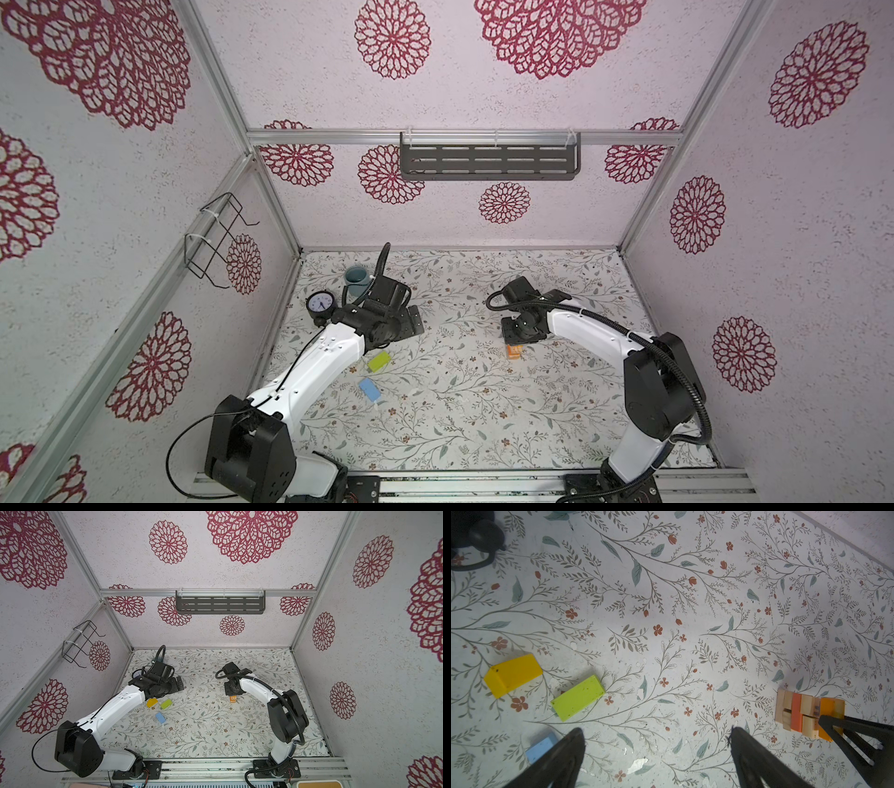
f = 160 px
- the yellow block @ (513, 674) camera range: 183 millimetres
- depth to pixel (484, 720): 190 millimetres
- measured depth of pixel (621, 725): 231 millimetres
